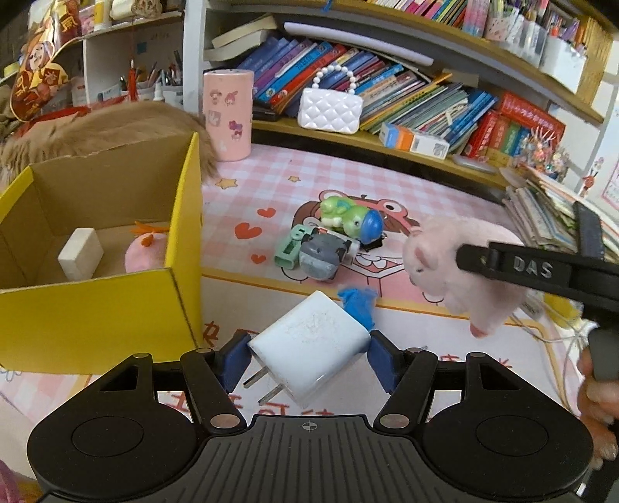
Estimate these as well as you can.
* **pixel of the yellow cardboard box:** column 97, row 310
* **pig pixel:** column 445, row 267
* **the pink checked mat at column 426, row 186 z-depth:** 52.1cm
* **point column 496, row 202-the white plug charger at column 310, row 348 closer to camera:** The white plug charger at column 310, row 348
